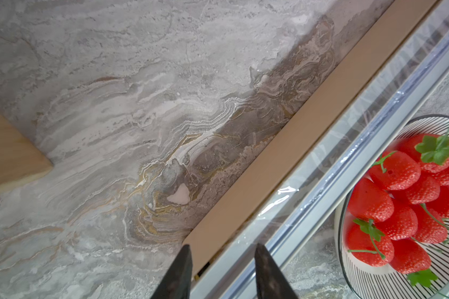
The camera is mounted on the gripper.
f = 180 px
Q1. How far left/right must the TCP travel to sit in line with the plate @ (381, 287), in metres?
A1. Maybe 0.185 m right.

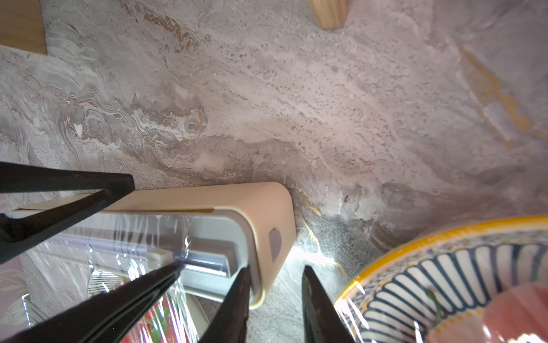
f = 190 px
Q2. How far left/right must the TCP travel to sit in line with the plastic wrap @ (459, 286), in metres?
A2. Maybe 0.100 m right.

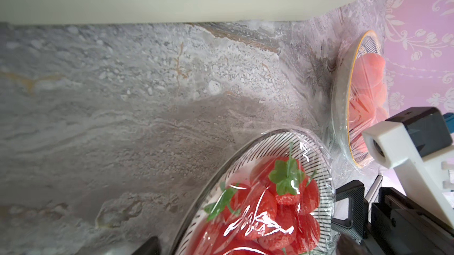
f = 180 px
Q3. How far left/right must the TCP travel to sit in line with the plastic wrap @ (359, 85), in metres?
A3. Maybe 0.164 m right.

